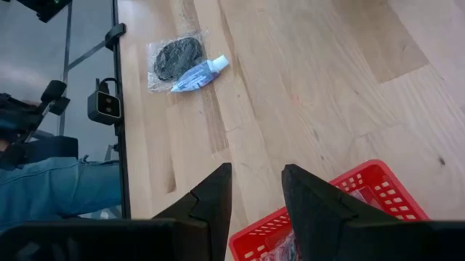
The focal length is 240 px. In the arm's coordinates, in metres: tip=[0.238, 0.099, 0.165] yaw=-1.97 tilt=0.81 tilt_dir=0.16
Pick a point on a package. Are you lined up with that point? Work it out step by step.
Package: at (175, 54)
Where the gripper would land, going straight down: (320, 190)
Offset right in the image ≈ -0.203 m
Offset up in the image ≈ 0.224 m
Image right, in the arm's axes = (cos(yaw), sin(yaw)) = (cos(-1.97), sin(-1.97)) = (-0.389, -0.921)
Image up, in the arm's axes = (-sin(yaw), cos(yaw)) = (0.921, -0.389)
Move = offset right × image right + offset up × image up = -0.203 × (-0.389, -0.921) + 0.224 × (0.921, -0.389) = (0.285, 0.100) m
Goal = tip + move = (0.238, 0.099) + (0.285, 0.100) = (0.523, 0.199) m
Distance to move = √(0.285² + 0.100²) = 0.302 m
Lined up (within 0.02 m)? 0.302 ≥ 0.02, so no
